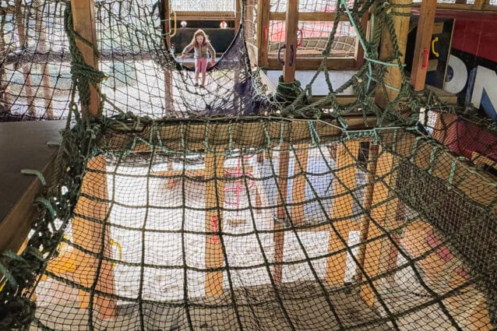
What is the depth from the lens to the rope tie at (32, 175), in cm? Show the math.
Edge pixels: (21, 170), (47, 183)
True size across the line of sight ≈ 12.1 cm
Size in pixels = √((47 − 21)² + (183 − 170)²) = 29 px
Focal length ≈ 410 px
Distance from the camera = focal length × true size / size in pixels = 410 × 12.1 / 29 = 171.1 cm
